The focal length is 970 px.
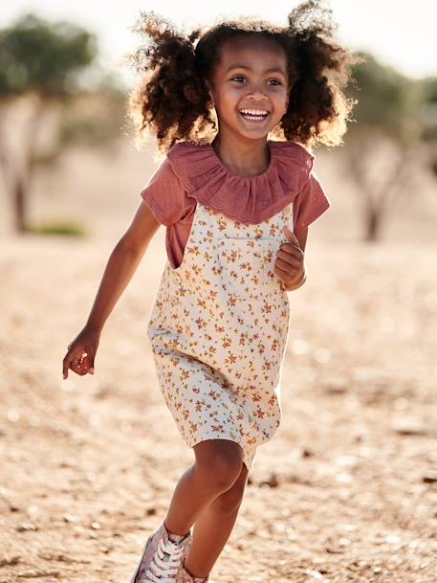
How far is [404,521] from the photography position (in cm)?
416

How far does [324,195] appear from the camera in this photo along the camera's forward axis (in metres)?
3.33

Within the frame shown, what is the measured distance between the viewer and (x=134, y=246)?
3125 mm

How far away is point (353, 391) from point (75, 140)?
21.5 meters

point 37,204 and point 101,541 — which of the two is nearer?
point 101,541

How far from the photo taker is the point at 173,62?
334cm

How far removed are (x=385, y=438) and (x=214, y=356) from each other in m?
2.93

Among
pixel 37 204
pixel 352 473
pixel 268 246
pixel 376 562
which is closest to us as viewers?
pixel 268 246

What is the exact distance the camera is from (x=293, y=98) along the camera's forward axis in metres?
3.50

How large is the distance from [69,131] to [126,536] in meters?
24.0

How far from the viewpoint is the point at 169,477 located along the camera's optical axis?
4910mm

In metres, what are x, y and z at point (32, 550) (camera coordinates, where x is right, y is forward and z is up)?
(-0.70, 3.65, -0.98)

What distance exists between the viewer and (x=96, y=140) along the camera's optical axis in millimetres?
27219

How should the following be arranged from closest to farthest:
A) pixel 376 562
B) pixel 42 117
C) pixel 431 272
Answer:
pixel 376 562 < pixel 431 272 < pixel 42 117

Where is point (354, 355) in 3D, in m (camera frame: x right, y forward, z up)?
(1.11, 7.88, -0.52)

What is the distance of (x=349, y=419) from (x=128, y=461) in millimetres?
1711

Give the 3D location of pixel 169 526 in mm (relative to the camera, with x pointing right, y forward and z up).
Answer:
(-151, 3000, -731)

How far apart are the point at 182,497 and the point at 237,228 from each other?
849 mm

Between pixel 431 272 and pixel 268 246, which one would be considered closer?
pixel 268 246

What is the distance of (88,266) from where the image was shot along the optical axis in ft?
37.4

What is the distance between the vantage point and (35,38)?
83.1ft

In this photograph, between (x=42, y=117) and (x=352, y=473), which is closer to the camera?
(x=352, y=473)

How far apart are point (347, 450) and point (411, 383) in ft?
5.49
